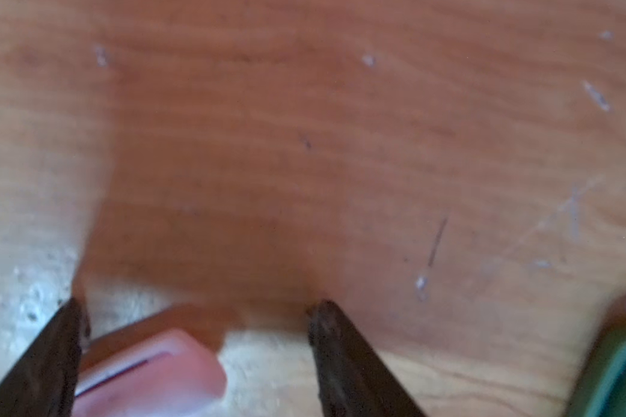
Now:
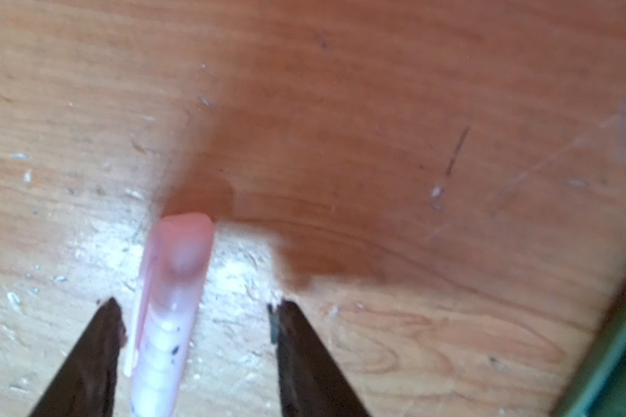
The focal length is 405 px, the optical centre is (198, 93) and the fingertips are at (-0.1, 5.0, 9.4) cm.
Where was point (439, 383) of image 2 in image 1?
out of view
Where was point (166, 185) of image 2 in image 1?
[146, 299]
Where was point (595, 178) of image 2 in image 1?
[556, 257]
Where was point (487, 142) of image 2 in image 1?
[463, 231]
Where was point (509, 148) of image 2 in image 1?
[483, 235]
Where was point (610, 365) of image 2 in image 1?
out of view
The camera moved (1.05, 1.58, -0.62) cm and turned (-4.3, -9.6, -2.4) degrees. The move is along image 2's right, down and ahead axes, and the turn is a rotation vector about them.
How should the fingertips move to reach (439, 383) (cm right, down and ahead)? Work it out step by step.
Same point in image 1: out of view, so can't triangulate
Estimated depth ≈ 10.4 cm
Right of the camera ≈ 6.2 cm
Down from the camera ≈ 7.0 cm
Offset = (right, down, depth) - fingertips = (6.2, 7.0, 10.4) - (-0.1, 5.0, 9.4) = (6.3, 2.0, 1.0) cm
Between the fingers? no
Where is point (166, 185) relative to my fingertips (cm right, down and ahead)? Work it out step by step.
Same point in image 1: (146, 299)
Lens distortion: small
Without the rotation = (146, 299) rotated by (4.3, 9.6, 2.4) degrees = (207, 260)
Disparity in y = 260 - 185 = 75 px
Pixels from centre = 260 - 93 = 167 px
Depth = (focal length * move down - pixels from centre * move ahead) / disparity = (405 * 1.58 - 167 * (-0.62)) / 75 = (639.9 - (-103.54)) / 75 = 743.44 / 75 = 9.9 cm
Right of the camera ≈ -0.8 cm
Down from the camera ≈ 2.1 cm
Offset = (right, down, depth) - fingertips = (-0.8, 2.1, 9.9) - (-0.1, 5.0, 9.4) = (-0.7, -2.9, 0.5) cm
Between the fingers? no
